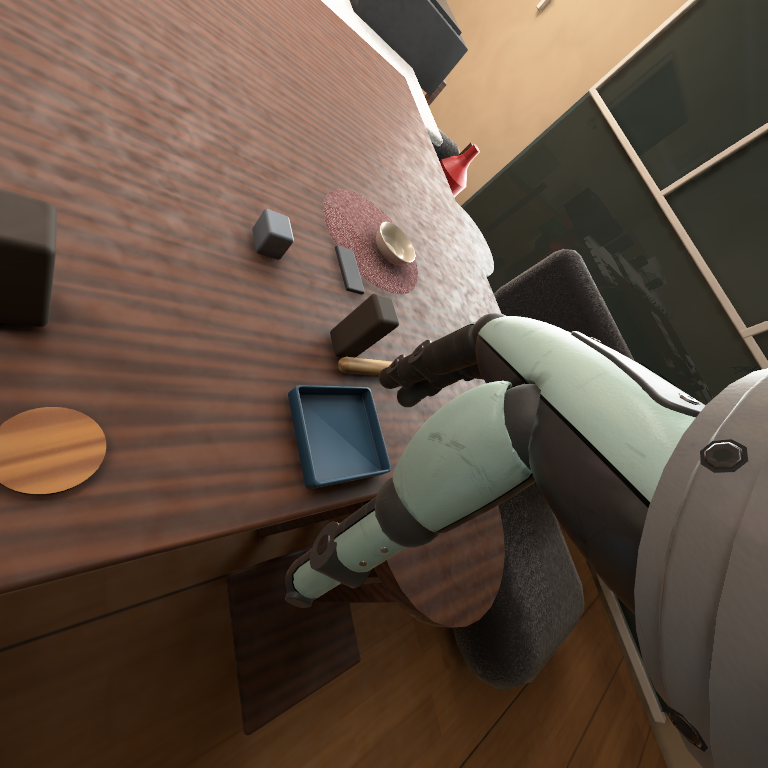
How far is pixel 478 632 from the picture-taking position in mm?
1408

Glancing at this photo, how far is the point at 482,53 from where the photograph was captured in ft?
11.222

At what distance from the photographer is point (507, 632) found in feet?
4.529

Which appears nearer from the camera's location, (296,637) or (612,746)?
(296,637)

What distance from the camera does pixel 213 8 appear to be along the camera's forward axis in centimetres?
89.4

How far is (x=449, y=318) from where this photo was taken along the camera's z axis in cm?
106.7

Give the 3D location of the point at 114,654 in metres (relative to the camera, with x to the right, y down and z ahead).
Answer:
(-0.662, 0.664, 0.894)

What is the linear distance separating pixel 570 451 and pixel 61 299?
568mm

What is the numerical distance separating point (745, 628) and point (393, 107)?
1.836 meters

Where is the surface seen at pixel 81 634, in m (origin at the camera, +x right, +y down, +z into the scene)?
(-0.724, 0.599, 0.871)

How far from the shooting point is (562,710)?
1.869m

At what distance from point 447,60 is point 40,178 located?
2.281m

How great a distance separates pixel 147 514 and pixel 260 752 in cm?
106.0

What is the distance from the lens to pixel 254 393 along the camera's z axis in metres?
0.552

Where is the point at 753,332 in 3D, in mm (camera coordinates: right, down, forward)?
(2077, -289, 2045)

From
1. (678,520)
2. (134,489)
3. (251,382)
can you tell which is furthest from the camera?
(251,382)

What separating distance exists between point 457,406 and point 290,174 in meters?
0.922

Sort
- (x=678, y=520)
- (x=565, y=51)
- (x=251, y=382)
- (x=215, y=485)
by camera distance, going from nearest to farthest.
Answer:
(x=678, y=520), (x=215, y=485), (x=251, y=382), (x=565, y=51)

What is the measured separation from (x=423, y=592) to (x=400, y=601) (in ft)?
0.157

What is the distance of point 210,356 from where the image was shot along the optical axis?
52.9 centimetres

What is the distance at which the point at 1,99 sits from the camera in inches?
18.83

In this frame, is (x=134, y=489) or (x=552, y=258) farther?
(x=552, y=258)

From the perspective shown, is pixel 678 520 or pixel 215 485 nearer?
pixel 678 520
